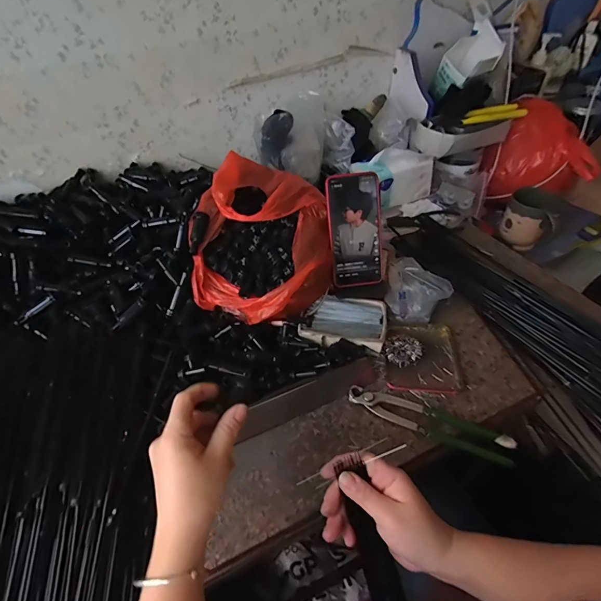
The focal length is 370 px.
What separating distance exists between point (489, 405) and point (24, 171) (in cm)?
83.7

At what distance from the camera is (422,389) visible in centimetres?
51.1

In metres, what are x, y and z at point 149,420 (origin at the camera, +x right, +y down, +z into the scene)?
(-0.188, 0.150, 0.440)

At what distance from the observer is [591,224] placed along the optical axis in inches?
37.41

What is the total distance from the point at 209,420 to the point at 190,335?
0.19 metres

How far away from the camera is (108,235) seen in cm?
63.0

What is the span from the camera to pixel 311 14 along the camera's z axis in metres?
0.71

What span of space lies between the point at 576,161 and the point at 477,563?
813 mm

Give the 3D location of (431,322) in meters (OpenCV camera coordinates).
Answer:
(0.210, 0.037, 0.600)

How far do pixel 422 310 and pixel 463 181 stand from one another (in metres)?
0.40

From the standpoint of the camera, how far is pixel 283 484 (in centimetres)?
42.4

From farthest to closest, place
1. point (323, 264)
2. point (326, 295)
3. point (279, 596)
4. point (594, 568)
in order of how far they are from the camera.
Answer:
point (279, 596) → point (326, 295) → point (323, 264) → point (594, 568)

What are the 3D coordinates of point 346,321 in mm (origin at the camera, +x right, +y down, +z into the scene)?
(70, 35, 570)

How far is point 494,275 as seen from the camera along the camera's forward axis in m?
0.64

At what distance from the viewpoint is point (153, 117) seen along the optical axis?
68.0 centimetres

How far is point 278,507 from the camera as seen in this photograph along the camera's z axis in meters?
0.41

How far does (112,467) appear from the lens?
0.39 metres

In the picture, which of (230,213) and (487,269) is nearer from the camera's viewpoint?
(230,213)

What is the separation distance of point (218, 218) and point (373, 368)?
0.32 metres

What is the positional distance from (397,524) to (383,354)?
270 mm

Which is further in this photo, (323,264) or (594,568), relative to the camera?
(323,264)

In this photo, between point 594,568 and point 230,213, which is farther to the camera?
point 230,213

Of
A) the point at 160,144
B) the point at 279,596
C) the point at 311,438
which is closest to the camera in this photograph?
the point at 311,438
